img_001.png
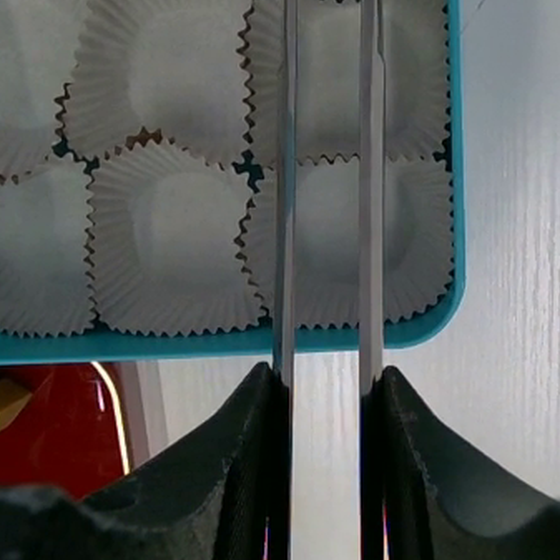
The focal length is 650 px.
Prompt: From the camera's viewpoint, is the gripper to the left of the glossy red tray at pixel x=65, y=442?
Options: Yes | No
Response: No

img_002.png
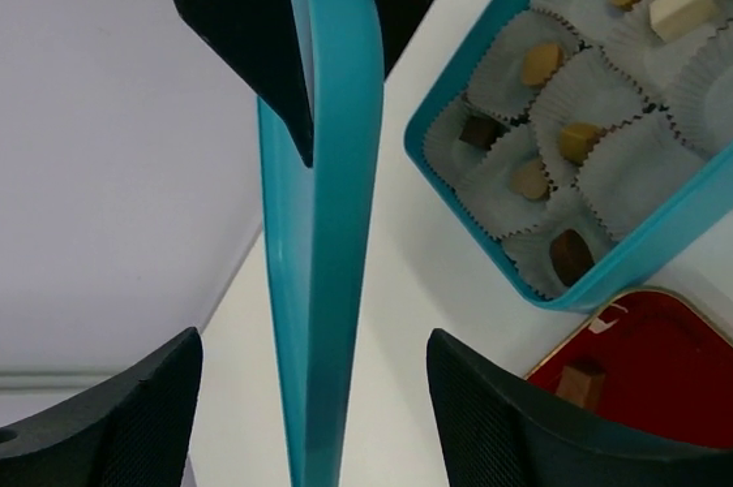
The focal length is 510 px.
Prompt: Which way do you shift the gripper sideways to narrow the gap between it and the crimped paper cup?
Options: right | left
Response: right

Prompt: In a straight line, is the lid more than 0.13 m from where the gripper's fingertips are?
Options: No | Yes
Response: No

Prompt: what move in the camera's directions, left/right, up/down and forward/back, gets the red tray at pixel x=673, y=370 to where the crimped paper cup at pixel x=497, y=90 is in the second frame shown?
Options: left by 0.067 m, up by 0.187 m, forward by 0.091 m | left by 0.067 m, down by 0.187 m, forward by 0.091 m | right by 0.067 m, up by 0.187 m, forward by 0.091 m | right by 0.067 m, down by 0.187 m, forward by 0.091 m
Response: left by 0.067 m, up by 0.187 m, forward by 0.091 m

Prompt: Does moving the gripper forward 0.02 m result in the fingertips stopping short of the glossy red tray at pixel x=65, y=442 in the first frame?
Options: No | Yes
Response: Yes

